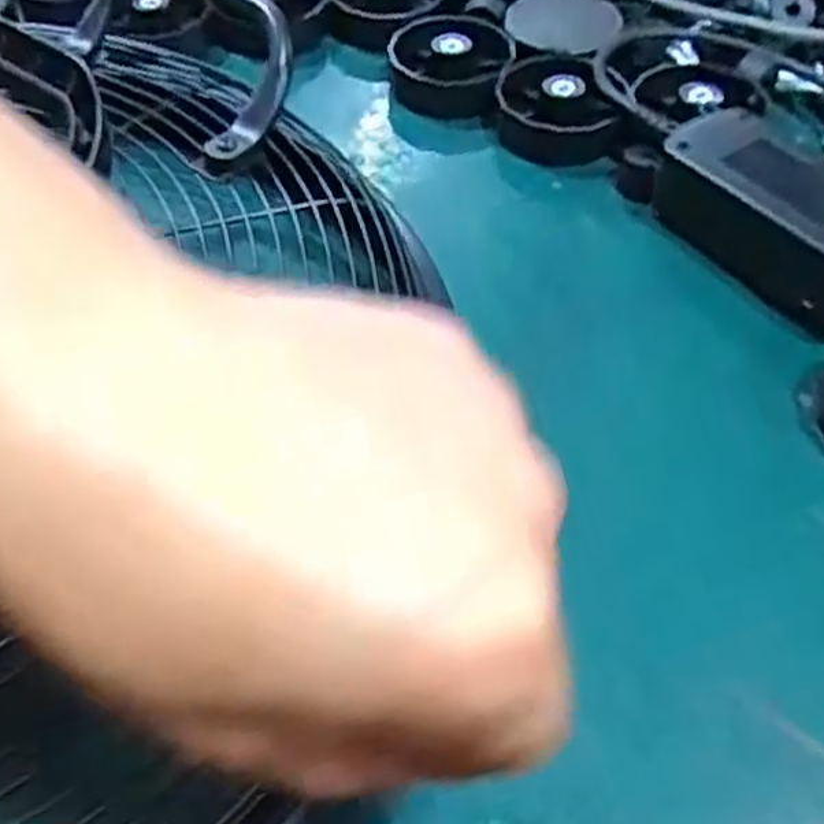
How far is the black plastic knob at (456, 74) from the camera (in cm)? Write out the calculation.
Endpoints: (387, 59), (511, 59)
True span ~ 6.9 cm
Apparent span = 511 - 387 = 124 px
Focal length ~ 870 px
Depth = focal length * true span / apparent span = 870 * 6.9 / 124 = 48.4 cm
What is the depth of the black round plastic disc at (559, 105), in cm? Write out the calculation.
Endpoints: (494, 119), (622, 119)
True span ~ 6.7 cm
Apparent span = 622 - 494 = 128 px
Depth = focal length * true span / apparent span = 870 * 6.7 / 128 = 45.5 cm
